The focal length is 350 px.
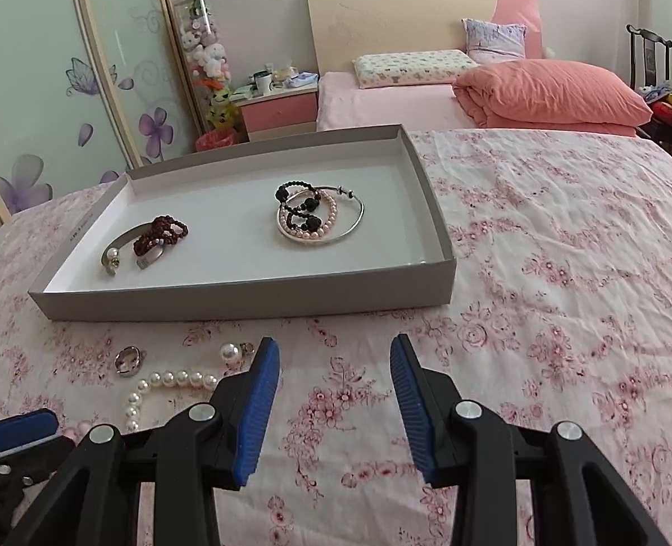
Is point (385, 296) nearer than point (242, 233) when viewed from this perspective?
Yes

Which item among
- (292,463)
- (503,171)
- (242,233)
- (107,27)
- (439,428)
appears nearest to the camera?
(439,428)

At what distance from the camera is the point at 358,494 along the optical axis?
12.7cm

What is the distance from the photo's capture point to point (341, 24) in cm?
166.5

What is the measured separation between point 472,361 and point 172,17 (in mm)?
2443

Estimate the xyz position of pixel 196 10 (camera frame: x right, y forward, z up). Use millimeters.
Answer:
(-820, 1470, 1521)

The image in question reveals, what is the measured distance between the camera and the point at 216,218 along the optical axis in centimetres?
29.6

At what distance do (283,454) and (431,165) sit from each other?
282 millimetres

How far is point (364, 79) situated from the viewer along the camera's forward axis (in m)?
1.533

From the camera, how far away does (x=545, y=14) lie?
1533mm

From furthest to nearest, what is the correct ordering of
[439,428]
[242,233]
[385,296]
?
[242,233], [385,296], [439,428]

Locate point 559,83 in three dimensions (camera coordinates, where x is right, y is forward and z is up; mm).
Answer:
(745, 843, 616)

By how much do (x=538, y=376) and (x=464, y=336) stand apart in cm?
4.8

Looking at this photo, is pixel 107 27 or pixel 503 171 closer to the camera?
pixel 503 171

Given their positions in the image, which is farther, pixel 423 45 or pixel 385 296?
pixel 423 45

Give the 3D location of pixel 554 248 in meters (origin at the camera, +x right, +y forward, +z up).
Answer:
(0.157, 0.214, 0.016)

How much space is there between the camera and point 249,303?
0.632 feet

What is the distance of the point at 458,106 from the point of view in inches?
49.93

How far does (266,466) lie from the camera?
0.462 feet

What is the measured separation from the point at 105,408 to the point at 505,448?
8.35 inches

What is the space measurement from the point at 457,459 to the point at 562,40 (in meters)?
2.794

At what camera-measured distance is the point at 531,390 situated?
0.147m

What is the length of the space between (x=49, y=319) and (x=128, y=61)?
171.0cm
